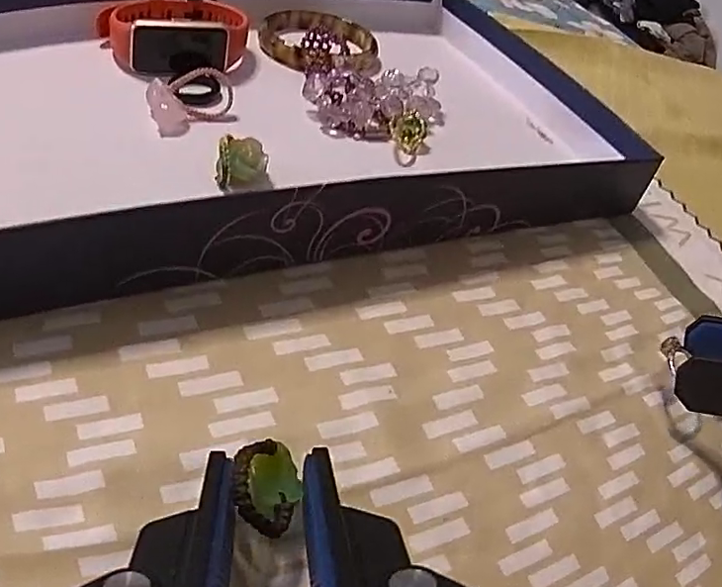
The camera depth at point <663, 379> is 7.7 inches.
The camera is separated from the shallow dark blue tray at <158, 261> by 6.2 inches.
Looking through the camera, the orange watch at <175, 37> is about 9.3 inches away.
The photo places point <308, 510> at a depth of 4.1 inches.
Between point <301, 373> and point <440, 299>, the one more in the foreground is point <301, 373>.
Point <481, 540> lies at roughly 5.5 inches from the camera.
